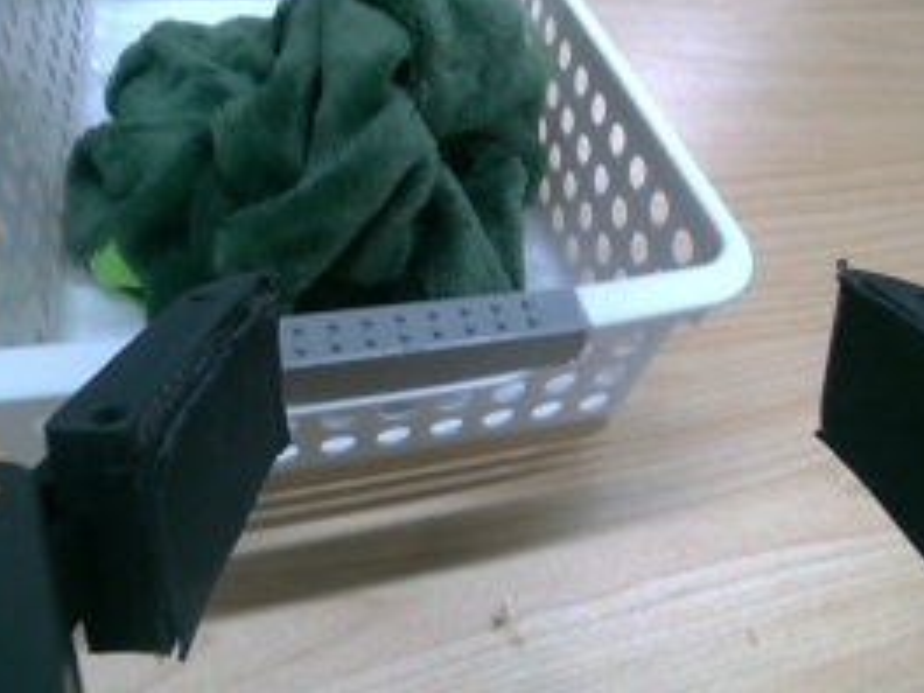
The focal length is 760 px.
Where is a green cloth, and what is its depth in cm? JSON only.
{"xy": [313, 155], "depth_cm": 18.2}
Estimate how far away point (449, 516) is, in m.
0.196
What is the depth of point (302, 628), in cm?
17.3
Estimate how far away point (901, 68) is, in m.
0.392
